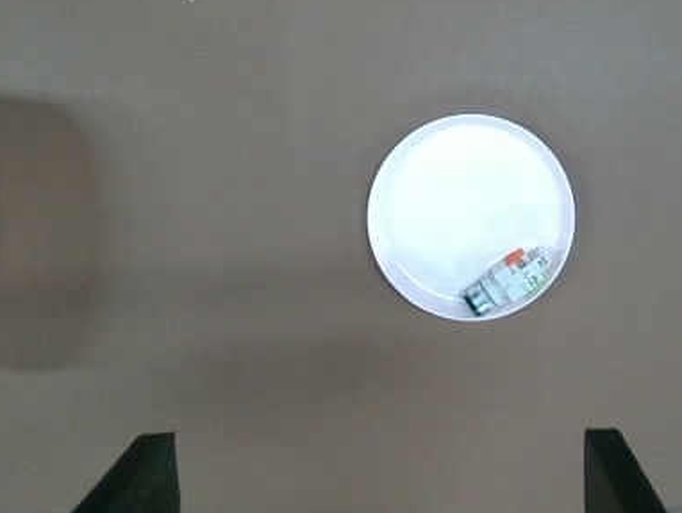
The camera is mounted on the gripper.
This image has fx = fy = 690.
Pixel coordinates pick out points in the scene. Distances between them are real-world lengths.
1. need distance the point at <620, 67> to the point at <565, 59>
50 millimeters
2. Please determine how far apart the point at <247, 370> and the point at <320, 456> are.
106 millimeters
3. In this image, is the point at <565, 59> over 300 millimeters away from the camera?
yes
4. How far back from the lens is the point at <354, 326>?
654 millimeters
5. Which is further into the scene, the point at <620, 67> or the point at <320, 456>?
the point at <320, 456>
6. In this picture, how far from the camera is the point at <13, 226>?
688 millimeters
